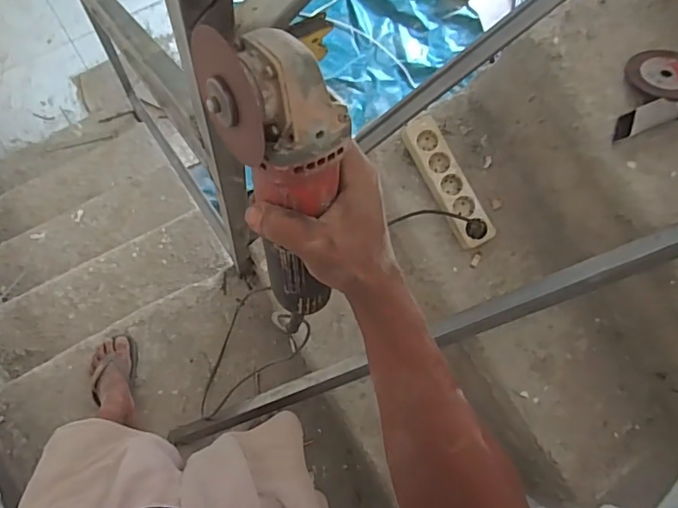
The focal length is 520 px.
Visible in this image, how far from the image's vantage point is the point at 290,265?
1.370 ft

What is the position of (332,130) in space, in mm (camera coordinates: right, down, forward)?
(-4, -77, 329)

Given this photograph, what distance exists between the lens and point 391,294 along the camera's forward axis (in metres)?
0.389

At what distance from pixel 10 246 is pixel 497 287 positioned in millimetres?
1710

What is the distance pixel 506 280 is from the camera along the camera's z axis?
0.979 m

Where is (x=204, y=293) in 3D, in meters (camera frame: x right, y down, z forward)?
(-0.356, 0.107, 1.370)

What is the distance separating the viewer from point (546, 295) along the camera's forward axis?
0.828 m

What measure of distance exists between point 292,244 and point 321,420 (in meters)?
1.026

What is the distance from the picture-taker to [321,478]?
1.296 m

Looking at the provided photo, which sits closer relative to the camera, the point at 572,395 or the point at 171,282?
the point at 572,395

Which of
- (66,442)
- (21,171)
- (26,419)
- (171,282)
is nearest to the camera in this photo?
(66,442)

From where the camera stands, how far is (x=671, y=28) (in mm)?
841

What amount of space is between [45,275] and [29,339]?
0.352m

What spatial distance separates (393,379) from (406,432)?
0.040 metres

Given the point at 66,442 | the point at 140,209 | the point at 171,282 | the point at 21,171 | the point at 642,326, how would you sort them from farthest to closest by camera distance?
the point at 21,171
the point at 140,209
the point at 171,282
the point at 642,326
the point at 66,442

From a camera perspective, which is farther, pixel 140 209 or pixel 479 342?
pixel 140 209

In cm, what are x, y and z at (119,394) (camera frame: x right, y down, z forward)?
(-51.5, 32.9, 118.8)

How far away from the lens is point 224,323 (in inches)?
53.43

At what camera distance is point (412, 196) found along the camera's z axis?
970 millimetres

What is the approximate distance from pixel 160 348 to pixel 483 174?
35.12 inches

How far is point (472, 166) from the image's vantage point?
101.3cm

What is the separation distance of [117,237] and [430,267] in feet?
4.211

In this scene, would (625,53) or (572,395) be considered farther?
(572,395)
